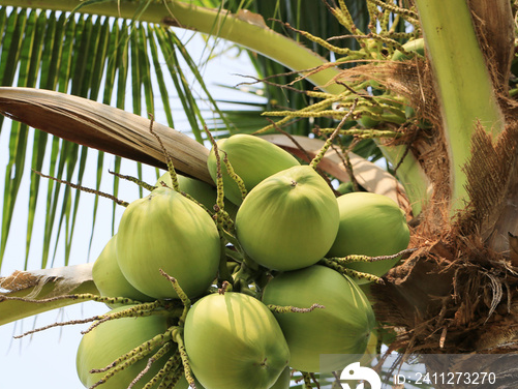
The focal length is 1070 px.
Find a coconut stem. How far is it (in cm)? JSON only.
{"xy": [185, 362], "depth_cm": 186.9}
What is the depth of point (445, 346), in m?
2.315
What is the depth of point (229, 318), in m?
1.853
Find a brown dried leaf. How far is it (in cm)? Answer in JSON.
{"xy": [95, 126], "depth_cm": 218.0}
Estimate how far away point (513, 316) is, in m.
2.210
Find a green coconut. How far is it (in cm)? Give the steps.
Location: (324, 324)
Edge pixels: (290, 272), (352, 362)
Size in pixels = √((352 - 290)² + (362 - 272)²) = 109 px
Actual size ≈ 20.1 cm
Depth = focal length · actual size / size in pixels = 1070 · 20.1 / 109 = 197.3 cm
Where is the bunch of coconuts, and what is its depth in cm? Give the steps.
Location: (235, 287)
Edge pixels: (83, 383), (384, 197)
Size in pixels = √((384 - 83)² + (383 - 197)²) = 354 px
Actual size ≈ 65.3 cm
Depth = focal length · actual size / size in pixels = 1070 · 65.3 / 354 = 197.4 cm
